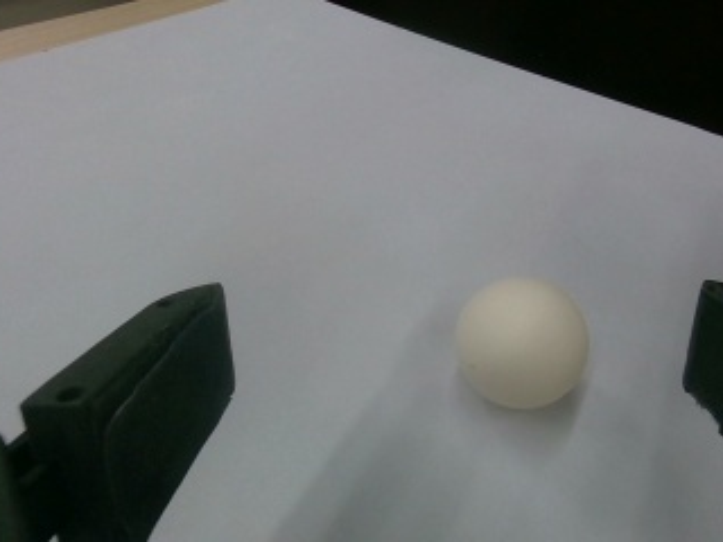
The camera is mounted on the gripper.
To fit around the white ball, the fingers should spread 4 cm.
